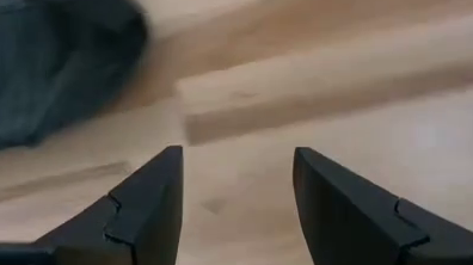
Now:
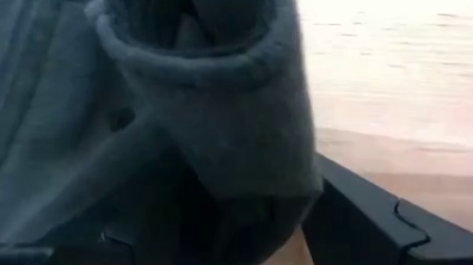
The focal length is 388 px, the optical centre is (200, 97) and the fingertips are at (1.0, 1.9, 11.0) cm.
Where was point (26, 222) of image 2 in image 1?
[47, 109]
